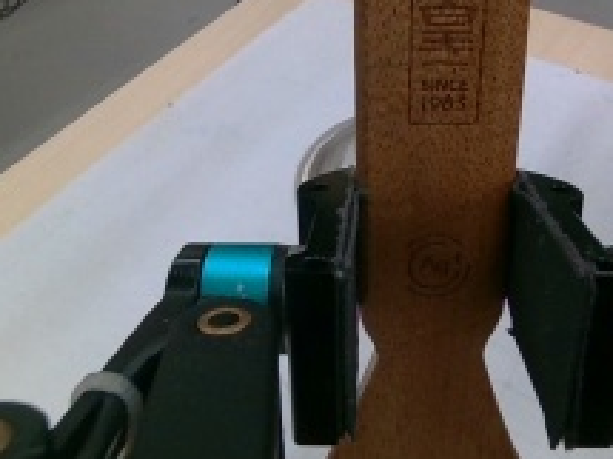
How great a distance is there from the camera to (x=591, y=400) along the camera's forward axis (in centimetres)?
7.1

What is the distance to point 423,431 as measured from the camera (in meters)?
0.099

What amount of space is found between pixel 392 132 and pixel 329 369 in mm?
34

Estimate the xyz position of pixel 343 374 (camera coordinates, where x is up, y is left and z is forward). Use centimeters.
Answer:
(-1.7, -0.5, 7.5)

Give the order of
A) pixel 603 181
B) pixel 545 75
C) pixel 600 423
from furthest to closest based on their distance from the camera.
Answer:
pixel 545 75 > pixel 603 181 > pixel 600 423

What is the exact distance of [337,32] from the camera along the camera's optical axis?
527 millimetres

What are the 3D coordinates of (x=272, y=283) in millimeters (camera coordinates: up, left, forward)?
(-7, 4, 80)

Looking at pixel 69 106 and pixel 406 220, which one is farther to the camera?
pixel 69 106

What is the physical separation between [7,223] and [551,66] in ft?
1.350

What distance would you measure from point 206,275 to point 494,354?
10.76 inches

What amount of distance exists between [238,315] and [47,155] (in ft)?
1.428

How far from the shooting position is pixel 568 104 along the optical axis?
0.443 meters

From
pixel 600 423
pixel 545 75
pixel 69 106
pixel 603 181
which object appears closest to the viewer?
pixel 600 423

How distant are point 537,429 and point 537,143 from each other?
8.07 inches

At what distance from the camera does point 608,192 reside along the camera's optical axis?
38.5cm

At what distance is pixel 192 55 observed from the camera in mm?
548

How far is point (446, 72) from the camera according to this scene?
0.084 metres

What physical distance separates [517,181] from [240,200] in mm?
330

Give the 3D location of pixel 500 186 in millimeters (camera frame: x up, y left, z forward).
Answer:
(6, -28, 88)

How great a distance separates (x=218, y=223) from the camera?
402 millimetres

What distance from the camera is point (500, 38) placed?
0.277 feet

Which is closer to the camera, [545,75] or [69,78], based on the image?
[545,75]
